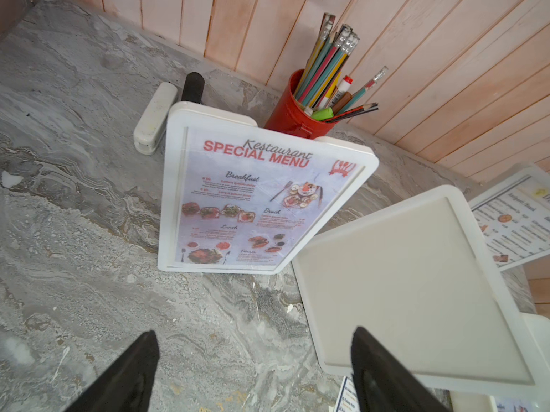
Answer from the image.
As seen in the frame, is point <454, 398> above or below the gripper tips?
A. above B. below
B. below
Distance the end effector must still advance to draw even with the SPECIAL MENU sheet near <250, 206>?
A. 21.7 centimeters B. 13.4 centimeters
B. 13.4 centimeters
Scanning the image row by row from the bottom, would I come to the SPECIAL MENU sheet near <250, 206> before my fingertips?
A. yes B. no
B. no
